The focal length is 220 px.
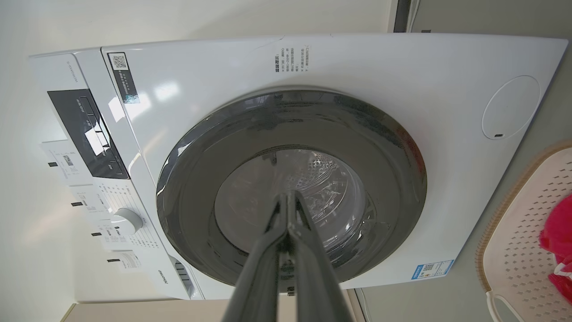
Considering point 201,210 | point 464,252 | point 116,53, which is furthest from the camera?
point 464,252

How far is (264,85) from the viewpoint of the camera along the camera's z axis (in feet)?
1.02

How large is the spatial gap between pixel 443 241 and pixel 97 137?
2.425 feet

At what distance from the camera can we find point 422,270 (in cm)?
56.7

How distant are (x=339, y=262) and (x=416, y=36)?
1.486ft

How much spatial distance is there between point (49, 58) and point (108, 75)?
87 mm

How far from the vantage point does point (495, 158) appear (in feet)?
1.34

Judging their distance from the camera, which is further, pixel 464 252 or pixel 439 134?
pixel 464 252

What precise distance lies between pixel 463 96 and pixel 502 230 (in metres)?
0.23

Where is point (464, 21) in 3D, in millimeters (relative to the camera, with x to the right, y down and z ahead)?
(449, -394, 533)

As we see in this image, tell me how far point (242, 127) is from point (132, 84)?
0.17m

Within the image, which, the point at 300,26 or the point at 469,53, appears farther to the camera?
the point at 300,26

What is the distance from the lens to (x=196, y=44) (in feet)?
0.93

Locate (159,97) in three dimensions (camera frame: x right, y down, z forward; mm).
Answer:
(-182, -116, 313)

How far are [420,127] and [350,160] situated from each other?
12.8 cm

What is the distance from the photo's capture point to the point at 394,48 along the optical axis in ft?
0.98

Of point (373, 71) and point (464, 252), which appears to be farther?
point (464, 252)

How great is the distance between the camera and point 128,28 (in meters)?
0.65

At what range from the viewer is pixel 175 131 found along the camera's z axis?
341 millimetres

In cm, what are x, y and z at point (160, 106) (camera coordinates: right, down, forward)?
(-18.4, -10.4, 32.0)

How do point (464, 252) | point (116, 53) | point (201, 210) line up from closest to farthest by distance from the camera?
point (116, 53) → point (201, 210) → point (464, 252)

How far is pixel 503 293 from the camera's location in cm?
38.7

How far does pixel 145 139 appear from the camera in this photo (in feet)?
1.14
